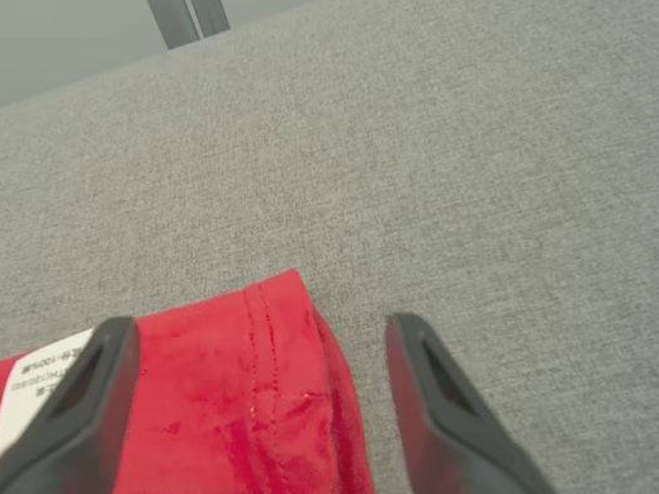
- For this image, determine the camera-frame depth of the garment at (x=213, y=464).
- Roughly 5.3 in from the viewpoint.
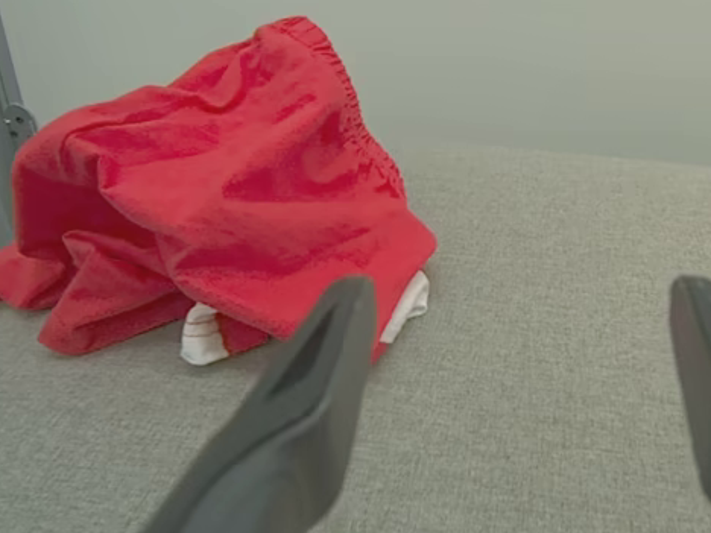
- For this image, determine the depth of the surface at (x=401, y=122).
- Roughly 31.9 in from the viewpoint.
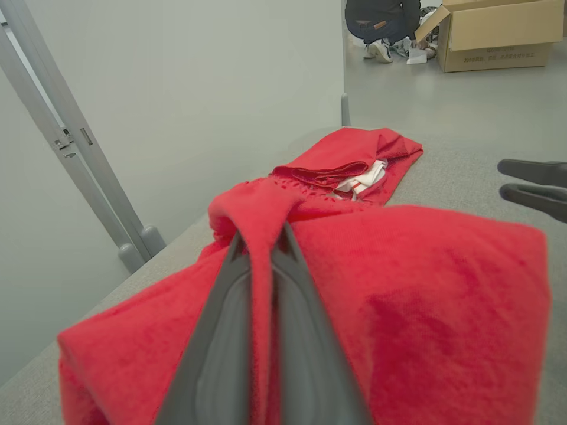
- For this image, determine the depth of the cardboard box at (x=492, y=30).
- Roughly 80.3 in from the viewpoint.
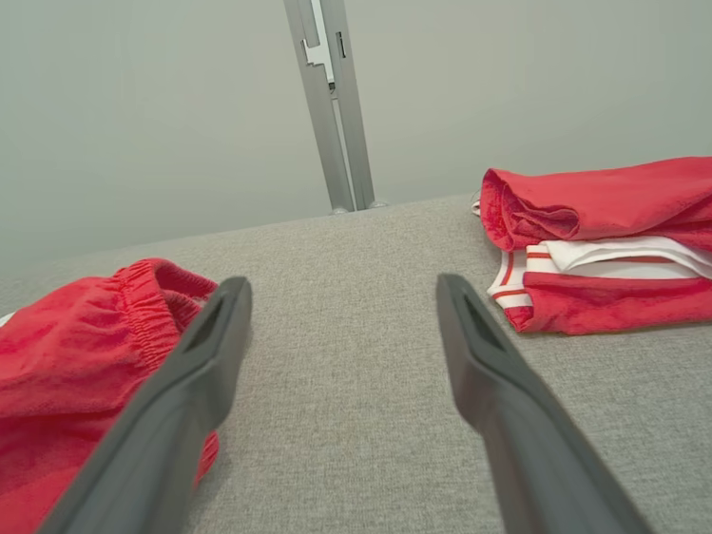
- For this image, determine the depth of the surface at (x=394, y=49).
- Roughly 25.6 in from the viewpoint.
